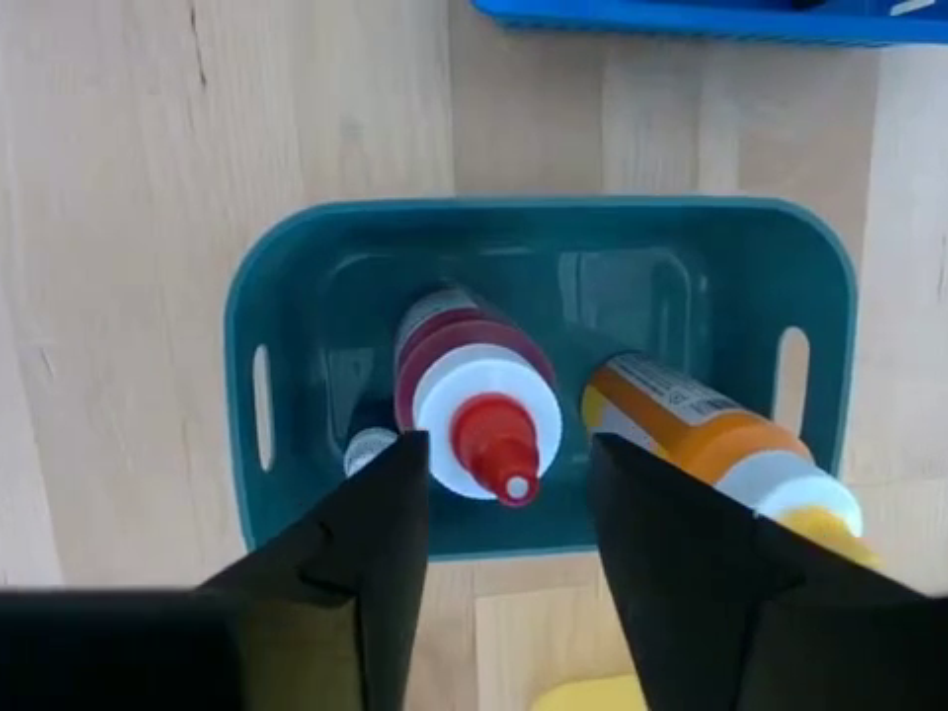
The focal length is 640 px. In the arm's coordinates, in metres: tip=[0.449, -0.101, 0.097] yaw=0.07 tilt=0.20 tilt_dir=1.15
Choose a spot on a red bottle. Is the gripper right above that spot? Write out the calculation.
Red bottle: at (471, 411)
Where the gripper would land: (520, 461)
Offset right in the picture ≈ -0.008 m
Offset up in the picture ≈ 0.008 m
Picture right, in the arm's axes = (cos(yaw), sin(yaw)) = (cos(0.07), sin(0.07)) = (0.998, 0.070)
Picture up, in the arm's axes = (-sin(yaw), cos(yaw)) = (-0.070, 0.998)
Move = offset right × picture right + offset up × picture up = -0.008 × (0.998, 0.070) + 0.008 × (-0.070, 0.998) = (-0.009, 0.007) m
Goal = tip + move = (0.449, -0.101) + (-0.009, 0.007) = (0.440, -0.094) m
Length of the move = √((-0.009)² + 0.007²) = 0.011 m
Lined up (within 0.02 m)? 0.011 < 0.02, so yes
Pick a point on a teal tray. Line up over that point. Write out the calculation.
Teal tray: at (281, 315)
Where the gripper would land: (520, 461)
Offset right in the picture ≈ -0.053 m
Offset up in the picture ≈ 0.016 m
Picture right, in the arm's axes = (cos(yaw), sin(yaw)) = (cos(0.07), sin(0.07)) = (0.998, 0.070)
Picture up, in the arm's axes = (-sin(yaw), cos(yaw)) = (-0.070, 0.998)
Move = offset right × picture right + offset up × picture up = -0.053 × (0.998, 0.070) + 0.016 × (-0.070, 0.998) = (-0.054, 0.012) m
Goal = tip + move = (0.449, -0.101) + (-0.054, 0.012) = (0.395, -0.089) m
Length of the move = √((-0.054)² + 0.012²) = 0.055 m
Lined up before the move (within 0.02 m)? 0.055 ≥ 0.02, so no
